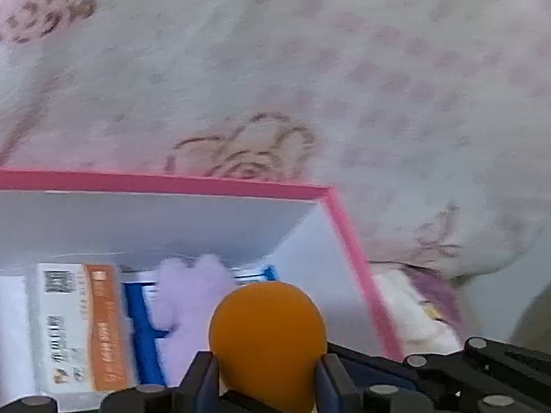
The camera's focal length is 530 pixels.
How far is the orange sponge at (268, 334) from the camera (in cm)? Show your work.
Real size ≈ 3.7 cm
Edges: (254, 397), (281, 282)
Size in the image = √((281 − 254)² + (397 − 282)²) = 118 px
Distance = focal length × real size / size in the image = 530 × 3.7 / 118 = 16.6 cm
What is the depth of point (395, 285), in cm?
46.7
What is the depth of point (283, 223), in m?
0.36
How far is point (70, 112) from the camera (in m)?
0.24
